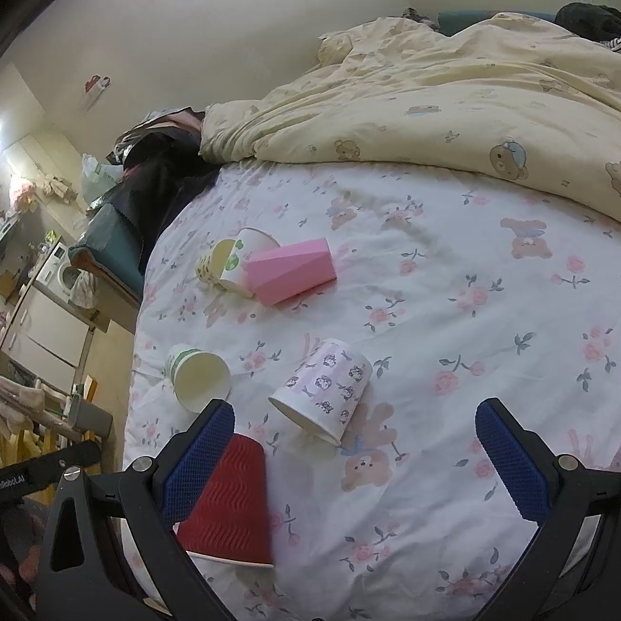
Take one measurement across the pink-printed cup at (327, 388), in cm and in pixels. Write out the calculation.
Physical span ~ 5.5 cm
Edges: (299, 367), (355, 408)
Span in pixels = sqrt((355 - 299)**2 + (408 - 367)**2) = 69 px
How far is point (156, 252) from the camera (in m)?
0.588
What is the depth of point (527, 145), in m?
0.253
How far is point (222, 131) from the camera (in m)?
0.785
